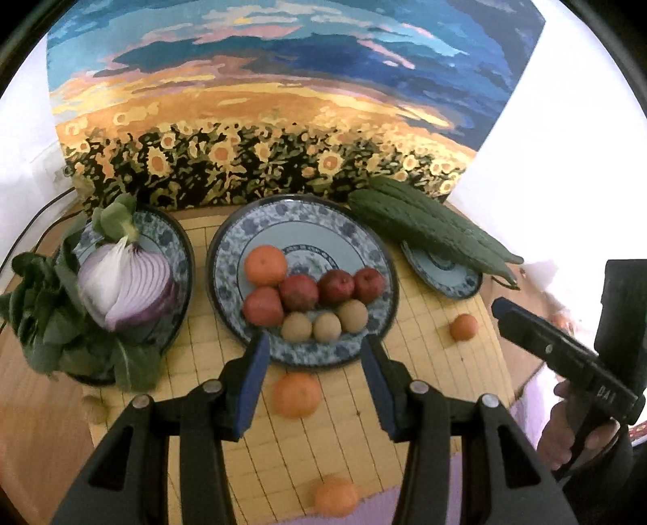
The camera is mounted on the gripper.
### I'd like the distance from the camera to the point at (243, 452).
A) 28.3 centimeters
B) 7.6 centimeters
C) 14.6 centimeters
C)

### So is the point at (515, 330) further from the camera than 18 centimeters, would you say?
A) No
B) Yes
A)

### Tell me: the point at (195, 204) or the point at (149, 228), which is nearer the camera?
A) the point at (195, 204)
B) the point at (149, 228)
B)

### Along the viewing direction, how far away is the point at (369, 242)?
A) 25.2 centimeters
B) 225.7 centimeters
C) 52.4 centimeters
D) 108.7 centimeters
A)

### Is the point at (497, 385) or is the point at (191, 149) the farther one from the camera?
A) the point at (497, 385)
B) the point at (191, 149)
A)

